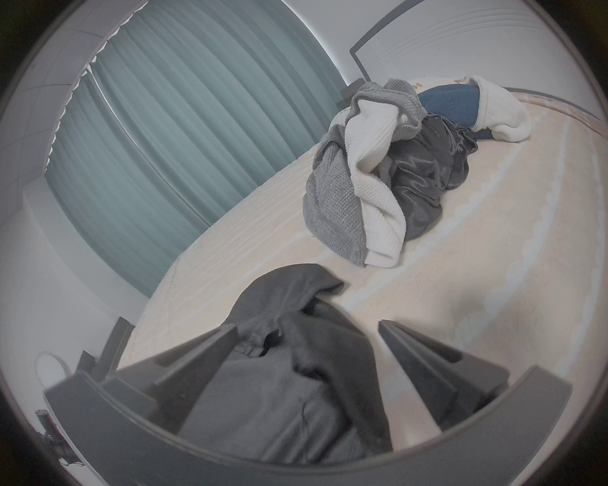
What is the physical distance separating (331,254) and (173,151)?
62.34 inches

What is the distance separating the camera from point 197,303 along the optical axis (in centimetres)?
32.2

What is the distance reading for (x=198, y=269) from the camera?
0.510 m

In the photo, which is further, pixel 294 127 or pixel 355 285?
pixel 294 127

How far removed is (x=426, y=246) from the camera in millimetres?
128

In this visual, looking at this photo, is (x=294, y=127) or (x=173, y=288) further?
(x=294, y=127)

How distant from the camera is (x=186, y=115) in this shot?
90.2 cm

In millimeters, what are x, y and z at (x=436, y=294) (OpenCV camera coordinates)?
(98, 38, 97)

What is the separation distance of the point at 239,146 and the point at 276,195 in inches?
36.69

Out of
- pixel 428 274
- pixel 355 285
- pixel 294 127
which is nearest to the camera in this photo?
pixel 428 274

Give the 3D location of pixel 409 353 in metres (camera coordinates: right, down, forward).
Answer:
(0.050, 0.052, 0.060)

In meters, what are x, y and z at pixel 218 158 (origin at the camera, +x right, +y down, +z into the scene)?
(-0.685, -0.682, 1.153)

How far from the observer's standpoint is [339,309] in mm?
137

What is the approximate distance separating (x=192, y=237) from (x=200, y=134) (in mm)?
958

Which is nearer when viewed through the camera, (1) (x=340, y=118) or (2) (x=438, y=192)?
(2) (x=438, y=192)

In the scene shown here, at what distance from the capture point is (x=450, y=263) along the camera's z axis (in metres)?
0.104

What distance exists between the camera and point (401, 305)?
0.358ft

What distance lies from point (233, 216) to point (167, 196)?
40.30 inches

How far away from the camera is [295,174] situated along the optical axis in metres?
0.624

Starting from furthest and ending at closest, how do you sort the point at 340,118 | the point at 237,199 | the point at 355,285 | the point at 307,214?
the point at 237,199
the point at 340,118
the point at 307,214
the point at 355,285

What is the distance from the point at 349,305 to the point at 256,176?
1.379 metres

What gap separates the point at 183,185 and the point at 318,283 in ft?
5.178

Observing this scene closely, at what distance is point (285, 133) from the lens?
1.156 metres
